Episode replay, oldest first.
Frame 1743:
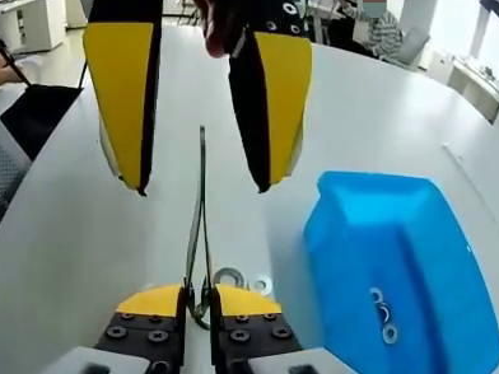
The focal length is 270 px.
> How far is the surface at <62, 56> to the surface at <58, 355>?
306.0 cm.
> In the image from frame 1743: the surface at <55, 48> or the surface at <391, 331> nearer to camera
The surface at <391, 331>.
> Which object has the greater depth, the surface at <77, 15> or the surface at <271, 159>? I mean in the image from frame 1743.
The surface at <77, 15>.
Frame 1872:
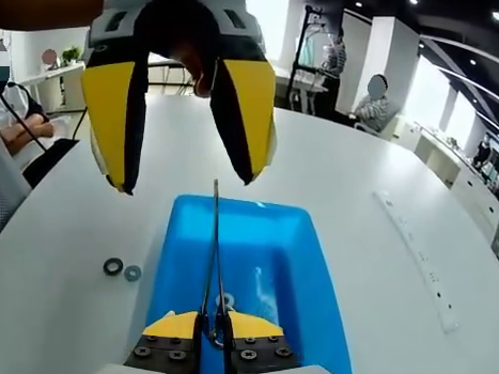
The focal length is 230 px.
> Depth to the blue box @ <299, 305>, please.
16.8 cm.
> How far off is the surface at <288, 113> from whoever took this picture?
71.1 cm.
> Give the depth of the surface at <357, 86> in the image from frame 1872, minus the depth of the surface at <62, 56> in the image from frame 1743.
162.4 cm.
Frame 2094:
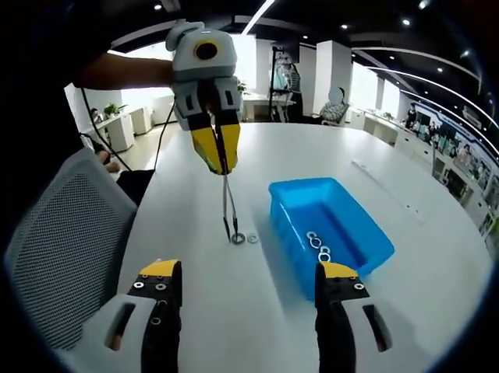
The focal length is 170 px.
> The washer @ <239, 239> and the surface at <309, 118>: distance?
241.0 cm.
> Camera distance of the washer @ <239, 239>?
22.0 cm.
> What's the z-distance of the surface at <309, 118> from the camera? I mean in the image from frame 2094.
215.8 cm.
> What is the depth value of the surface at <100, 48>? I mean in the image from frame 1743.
5.7 cm.
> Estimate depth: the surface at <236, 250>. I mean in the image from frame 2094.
20.5 cm.
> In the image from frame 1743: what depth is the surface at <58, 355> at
9.9 cm.
